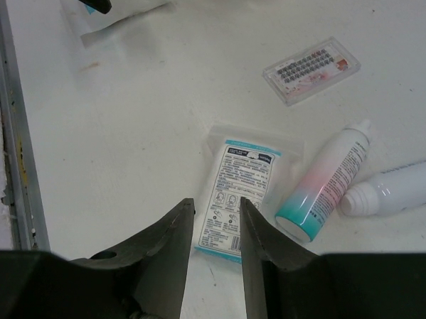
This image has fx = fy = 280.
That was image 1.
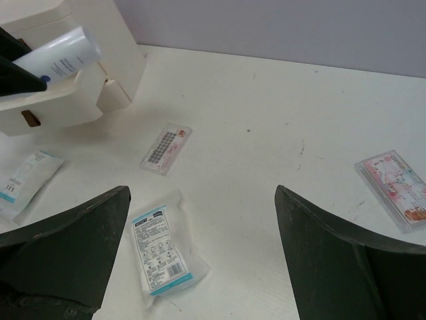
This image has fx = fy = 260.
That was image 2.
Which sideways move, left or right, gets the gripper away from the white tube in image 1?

Left.

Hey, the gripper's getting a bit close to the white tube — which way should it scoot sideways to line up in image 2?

Left.

